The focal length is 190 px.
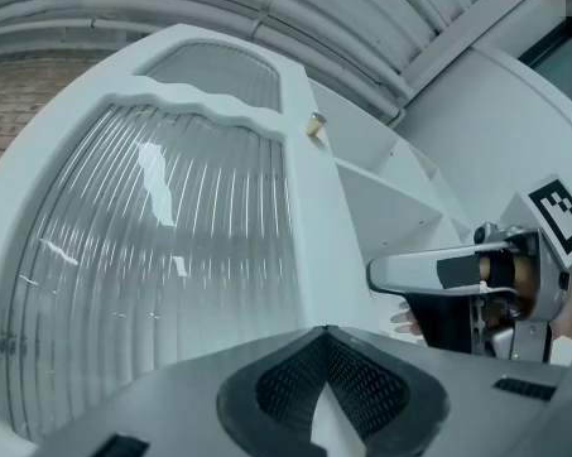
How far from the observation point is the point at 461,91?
73.9cm

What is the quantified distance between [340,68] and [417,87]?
65.8cm

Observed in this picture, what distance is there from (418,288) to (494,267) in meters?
0.06

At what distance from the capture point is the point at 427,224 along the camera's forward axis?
0.40 meters

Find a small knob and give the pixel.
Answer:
(316, 126)

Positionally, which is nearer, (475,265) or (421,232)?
(475,265)

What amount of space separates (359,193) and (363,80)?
3.439ft

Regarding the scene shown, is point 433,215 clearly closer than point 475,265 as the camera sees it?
No

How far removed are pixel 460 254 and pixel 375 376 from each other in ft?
0.30

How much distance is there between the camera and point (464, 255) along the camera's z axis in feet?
0.29

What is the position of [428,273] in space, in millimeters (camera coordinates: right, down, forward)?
(89, 28, 97)

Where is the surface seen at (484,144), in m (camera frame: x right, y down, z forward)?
(1.030, -0.476, 0.639)

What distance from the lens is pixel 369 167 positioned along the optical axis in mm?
619

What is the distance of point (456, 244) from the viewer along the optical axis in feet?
1.14

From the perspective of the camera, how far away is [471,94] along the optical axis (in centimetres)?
68.0

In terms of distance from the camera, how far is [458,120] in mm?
772

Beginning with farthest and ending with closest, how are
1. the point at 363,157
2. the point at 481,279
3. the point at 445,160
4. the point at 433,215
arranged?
1. the point at 445,160
2. the point at 363,157
3. the point at 433,215
4. the point at 481,279

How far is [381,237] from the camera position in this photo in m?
0.45
